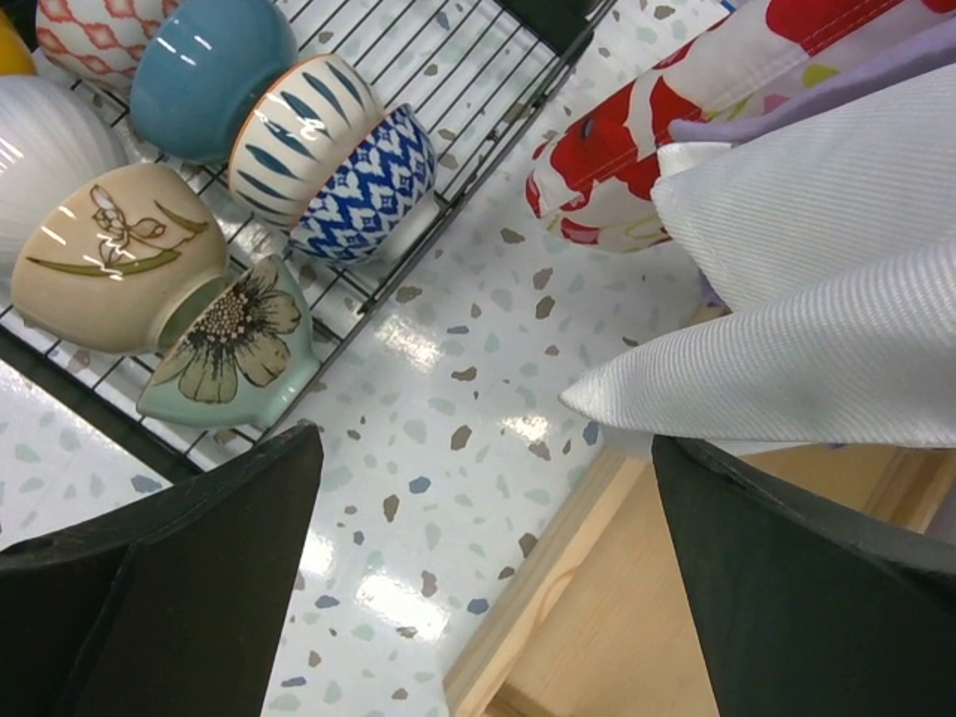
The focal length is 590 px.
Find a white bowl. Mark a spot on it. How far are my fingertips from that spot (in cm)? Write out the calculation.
Where the fingertips would meet: at (484, 438), depth ≈ 14.9 cm
White bowl: at (320, 108), depth ≈ 32.0 cm
Forward = object depth − fingertip depth = 32.0 − 14.9 = 17.1 cm
Right of the fingertips ≈ -9.1 cm
Down from the fingertips ≈ -16.0 cm
Distance = √(forward² + right² + down²) = √(17.1² + (-9.1)² + (-16.0)²) = 25.1 cm
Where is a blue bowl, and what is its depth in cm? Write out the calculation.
Location: (377, 187)
Edge pixels: (317, 256), (425, 132)
Apparent span = √((425 − 317)² + (256 − 132)²) = 164 px
Real span ≈ 9.7 cm
Depth = focal length × real span / apparent span = 590 × 9.7 / 164 = 34.9 cm
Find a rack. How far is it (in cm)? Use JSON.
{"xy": [480, 66], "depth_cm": 45.9}
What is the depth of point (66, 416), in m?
0.392
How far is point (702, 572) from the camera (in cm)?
11.6
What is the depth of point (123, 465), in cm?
39.5
